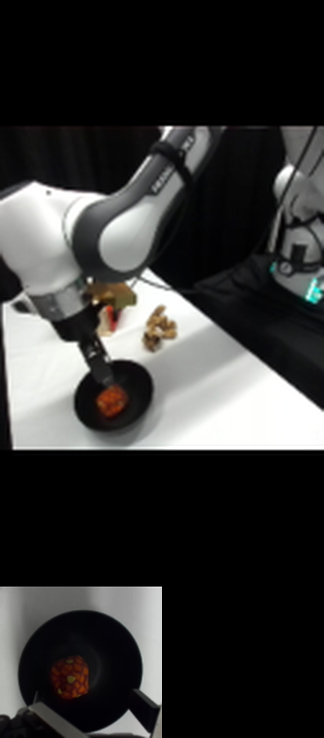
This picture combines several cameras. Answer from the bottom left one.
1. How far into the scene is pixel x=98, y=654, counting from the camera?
Approximately 28 centimeters.
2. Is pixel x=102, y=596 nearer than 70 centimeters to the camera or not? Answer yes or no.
Yes.
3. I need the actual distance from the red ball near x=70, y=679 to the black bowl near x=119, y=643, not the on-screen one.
Approximately 9 centimeters.
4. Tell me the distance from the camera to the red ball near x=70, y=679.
Approximately 24 centimeters.
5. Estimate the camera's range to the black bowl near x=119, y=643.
Approximately 25 centimeters.
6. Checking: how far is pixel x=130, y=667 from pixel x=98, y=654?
Approximately 6 centimeters.
